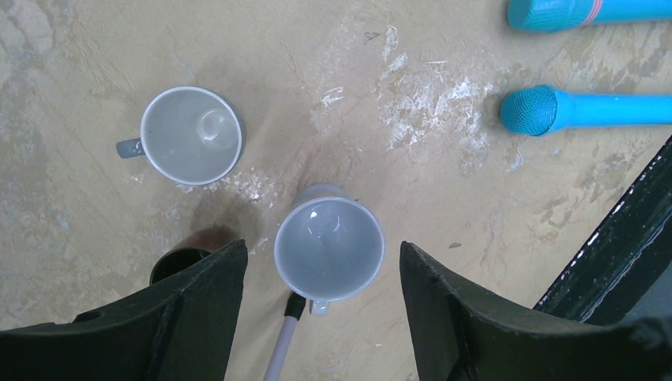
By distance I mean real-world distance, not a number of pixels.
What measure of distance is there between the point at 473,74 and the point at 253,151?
23.1cm

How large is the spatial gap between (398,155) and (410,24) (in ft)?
0.408

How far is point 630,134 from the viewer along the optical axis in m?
0.378

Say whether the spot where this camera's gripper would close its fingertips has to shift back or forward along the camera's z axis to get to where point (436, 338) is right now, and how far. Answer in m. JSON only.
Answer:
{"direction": "back", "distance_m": 0.053}

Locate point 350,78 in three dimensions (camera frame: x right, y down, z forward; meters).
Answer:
(0.009, -0.110, 0.325)

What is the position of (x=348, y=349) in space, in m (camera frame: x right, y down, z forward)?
(0.008, 0.182, 0.396)

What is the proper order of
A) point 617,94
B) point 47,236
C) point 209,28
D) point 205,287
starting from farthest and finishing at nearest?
point 617,94 → point 47,236 → point 209,28 → point 205,287

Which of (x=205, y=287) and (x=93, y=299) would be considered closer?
(x=205, y=287)

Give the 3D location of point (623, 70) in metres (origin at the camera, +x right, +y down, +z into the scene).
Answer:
(0.301, -0.131, 0.359)

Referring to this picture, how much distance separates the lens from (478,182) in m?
0.368

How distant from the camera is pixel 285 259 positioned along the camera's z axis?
0.265 m

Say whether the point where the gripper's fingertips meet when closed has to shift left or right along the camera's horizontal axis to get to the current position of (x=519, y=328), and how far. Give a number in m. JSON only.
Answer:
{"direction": "right", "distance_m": 0.039}

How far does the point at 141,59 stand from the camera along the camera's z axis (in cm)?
29.8

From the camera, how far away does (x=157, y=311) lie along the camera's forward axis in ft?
0.251

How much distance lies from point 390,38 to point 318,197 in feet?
0.577

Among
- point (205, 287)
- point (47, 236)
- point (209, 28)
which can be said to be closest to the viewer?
point (205, 287)

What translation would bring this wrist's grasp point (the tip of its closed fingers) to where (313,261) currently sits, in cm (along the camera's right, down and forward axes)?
(-1.7, 3.6, 15.3)

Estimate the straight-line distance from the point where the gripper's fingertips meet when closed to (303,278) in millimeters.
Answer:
138

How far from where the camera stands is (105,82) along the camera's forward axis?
0.299 meters

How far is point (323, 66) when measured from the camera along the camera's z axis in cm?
32.0

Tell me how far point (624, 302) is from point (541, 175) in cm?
21.2

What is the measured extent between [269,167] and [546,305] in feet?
1.220

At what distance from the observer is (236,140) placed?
324 mm

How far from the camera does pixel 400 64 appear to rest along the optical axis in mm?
328

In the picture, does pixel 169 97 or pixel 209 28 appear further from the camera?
pixel 209 28

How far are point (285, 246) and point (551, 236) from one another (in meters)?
0.319

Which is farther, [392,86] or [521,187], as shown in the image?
[521,187]
